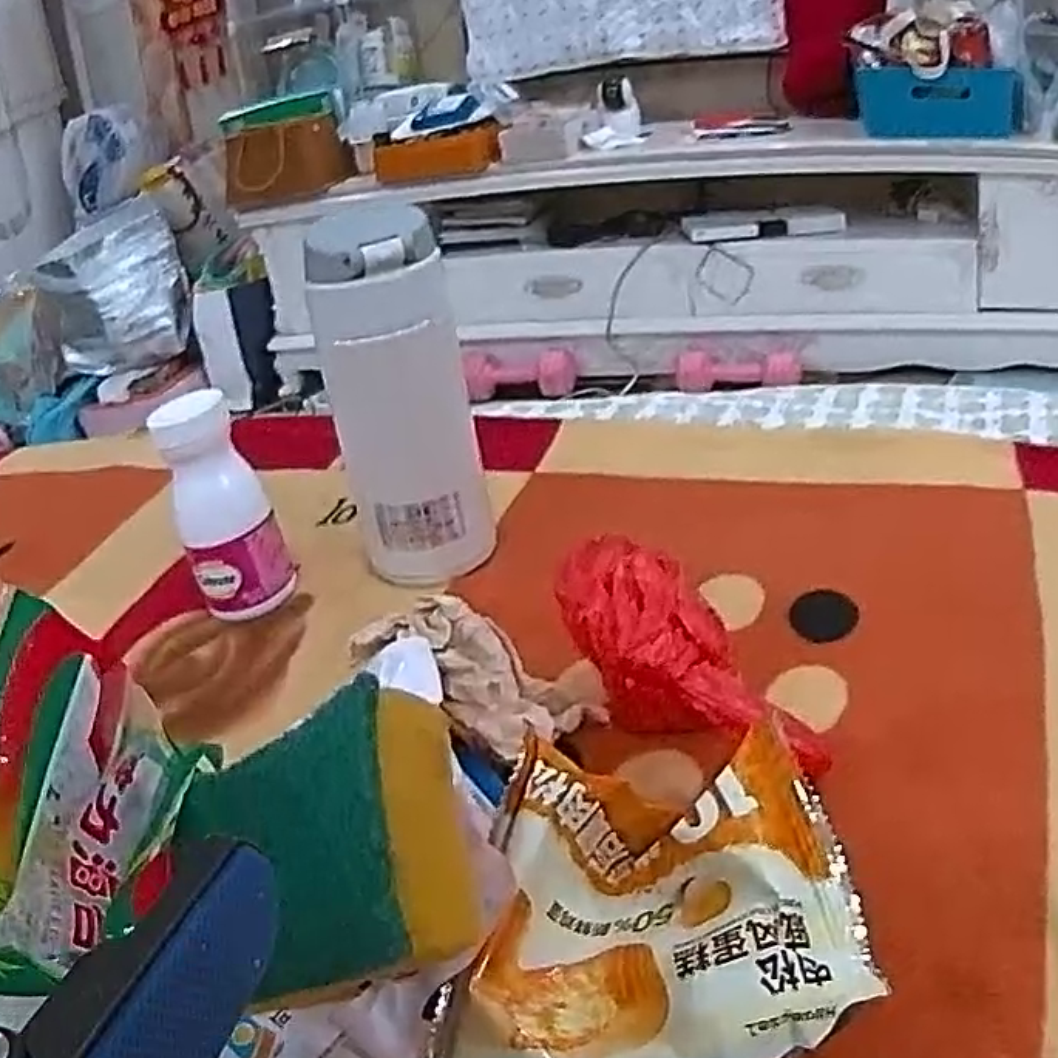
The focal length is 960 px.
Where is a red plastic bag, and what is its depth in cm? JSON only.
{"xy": [657, 649], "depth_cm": 31.4}
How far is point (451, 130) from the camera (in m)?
1.68
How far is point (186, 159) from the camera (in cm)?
201.7
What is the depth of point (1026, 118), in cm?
153.2
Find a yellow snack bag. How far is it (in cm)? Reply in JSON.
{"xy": [649, 976], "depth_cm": 22.0}
